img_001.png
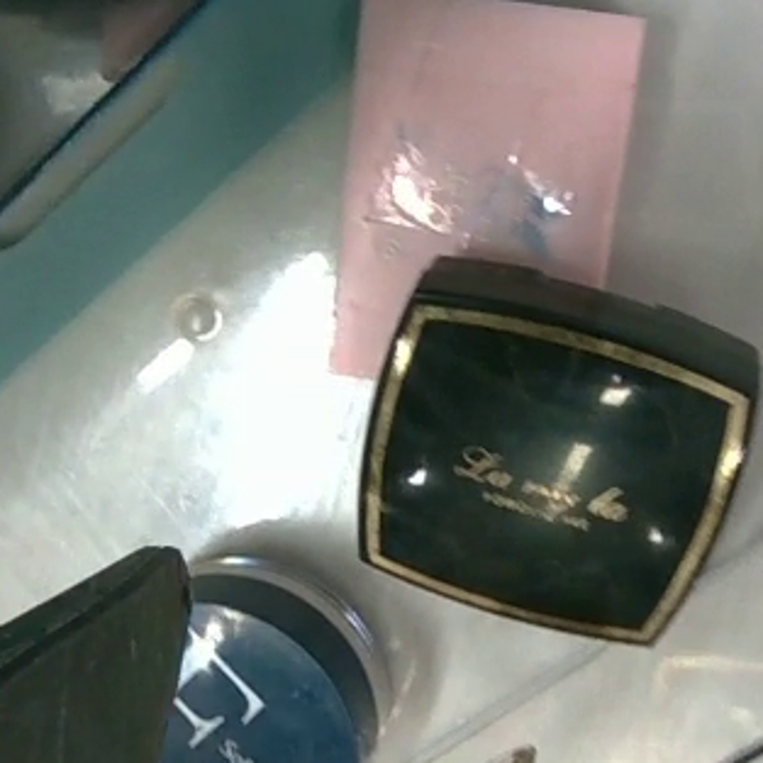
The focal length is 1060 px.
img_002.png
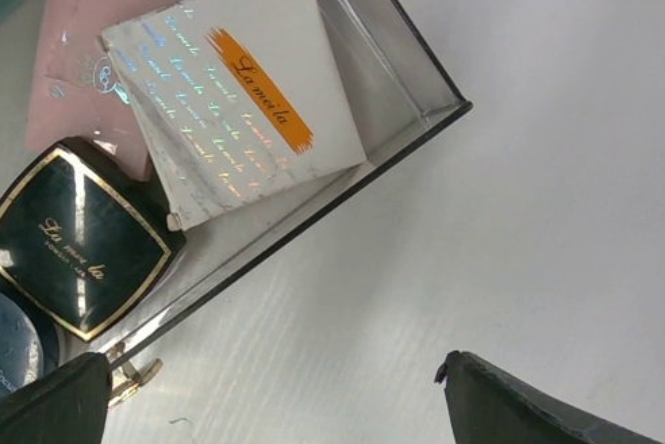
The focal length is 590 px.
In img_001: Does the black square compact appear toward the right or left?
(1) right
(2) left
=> 1
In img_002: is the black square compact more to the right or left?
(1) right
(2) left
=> 2
